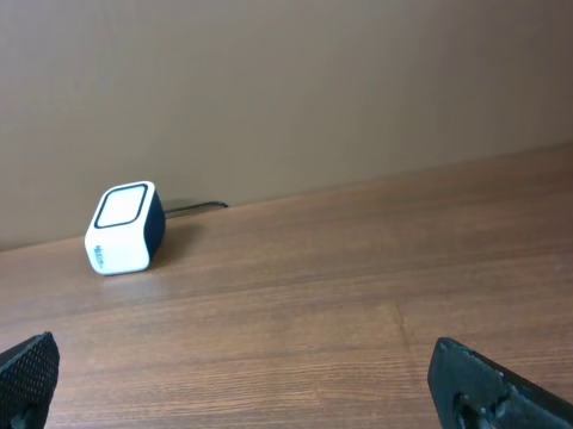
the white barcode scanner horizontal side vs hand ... left
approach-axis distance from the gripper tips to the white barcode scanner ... 38.2 cm
